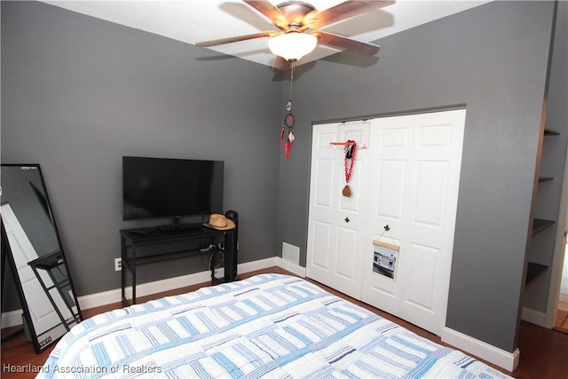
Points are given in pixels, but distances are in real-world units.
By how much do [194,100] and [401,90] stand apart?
7.11 feet

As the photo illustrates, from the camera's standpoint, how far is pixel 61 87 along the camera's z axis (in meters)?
2.61

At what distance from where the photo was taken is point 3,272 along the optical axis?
7.68ft

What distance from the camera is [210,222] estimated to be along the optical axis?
3289mm

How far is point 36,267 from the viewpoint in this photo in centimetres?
236

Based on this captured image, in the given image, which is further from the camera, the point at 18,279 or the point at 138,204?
the point at 138,204

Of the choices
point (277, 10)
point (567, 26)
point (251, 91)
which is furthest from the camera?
point (251, 91)

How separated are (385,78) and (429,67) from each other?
1.39ft

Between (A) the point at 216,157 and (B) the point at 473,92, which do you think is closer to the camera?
(B) the point at 473,92

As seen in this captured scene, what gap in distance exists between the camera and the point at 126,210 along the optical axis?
286cm

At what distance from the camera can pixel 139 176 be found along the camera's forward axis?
2.87 m

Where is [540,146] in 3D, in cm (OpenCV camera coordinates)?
(180, -31, 209)

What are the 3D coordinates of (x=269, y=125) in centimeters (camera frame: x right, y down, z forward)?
(-20, -85, 398)

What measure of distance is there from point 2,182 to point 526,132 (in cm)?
387

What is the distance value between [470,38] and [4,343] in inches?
171

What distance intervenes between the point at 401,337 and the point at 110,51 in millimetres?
3280

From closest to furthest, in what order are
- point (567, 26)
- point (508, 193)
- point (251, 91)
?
1. point (508, 193)
2. point (567, 26)
3. point (251, 91)

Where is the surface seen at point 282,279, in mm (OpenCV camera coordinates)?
(-9, 639, 2127)

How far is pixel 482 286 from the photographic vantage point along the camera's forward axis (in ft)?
7.68

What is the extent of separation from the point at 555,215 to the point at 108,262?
4.38 m

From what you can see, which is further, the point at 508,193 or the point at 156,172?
the point at 156,172

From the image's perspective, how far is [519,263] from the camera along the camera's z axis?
7.06 feet

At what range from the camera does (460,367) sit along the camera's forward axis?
1.26 metres
